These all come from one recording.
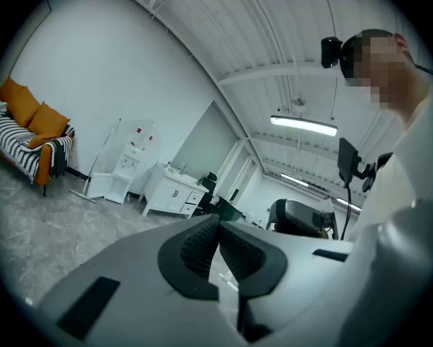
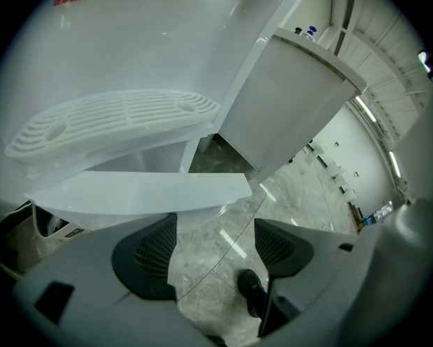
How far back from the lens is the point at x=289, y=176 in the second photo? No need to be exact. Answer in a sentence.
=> The point at x=289, y=176 in the second photo sits about 1.1 m away.
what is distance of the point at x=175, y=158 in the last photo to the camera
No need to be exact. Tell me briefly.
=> Looks like 0.3 m.
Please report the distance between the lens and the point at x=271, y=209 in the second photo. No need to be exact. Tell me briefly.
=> About 0.7 m.
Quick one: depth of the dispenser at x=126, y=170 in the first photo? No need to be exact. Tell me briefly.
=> About 1.2 m.
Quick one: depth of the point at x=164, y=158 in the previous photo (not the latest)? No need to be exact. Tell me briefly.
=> Close to 1.8 m.
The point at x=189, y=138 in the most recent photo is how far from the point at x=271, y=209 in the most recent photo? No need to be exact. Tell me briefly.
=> Somewhere around 0.8 m.
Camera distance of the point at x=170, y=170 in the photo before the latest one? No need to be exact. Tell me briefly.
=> Close to 1.9 m.
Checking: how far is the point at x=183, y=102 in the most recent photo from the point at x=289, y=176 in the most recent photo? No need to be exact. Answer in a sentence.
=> The distance is about 1.4 m.
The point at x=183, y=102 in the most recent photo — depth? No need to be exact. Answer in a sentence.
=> It's roughly 0.1 m from the lens.
